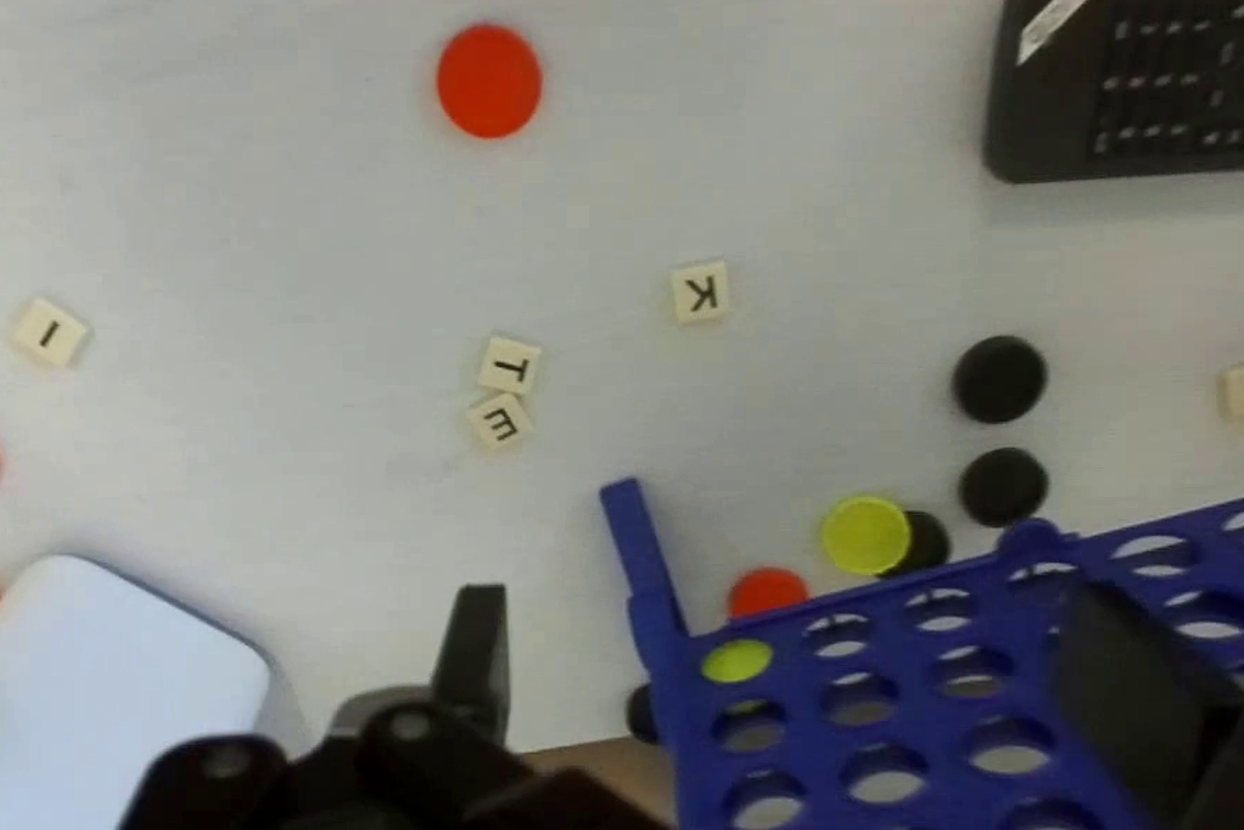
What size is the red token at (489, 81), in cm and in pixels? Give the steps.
Real size ≈ 3.2 cm
Endpoints: (450, 42), (528, 120)
Size in the image = √((528 - 450)² + (120 - 42)²) = 110 px
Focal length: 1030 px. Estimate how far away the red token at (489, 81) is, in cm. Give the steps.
Distance = focal length × real size / size in the image = 1030 × 3.2 / 110 = 30.0 cm
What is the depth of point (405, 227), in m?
0.343
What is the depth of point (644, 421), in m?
0.382
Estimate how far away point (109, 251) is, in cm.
34.6
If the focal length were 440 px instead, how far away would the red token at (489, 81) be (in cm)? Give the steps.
Distance = focal length × real size / size in the image = 440 × 3.2 / 110 = 12.8 cm
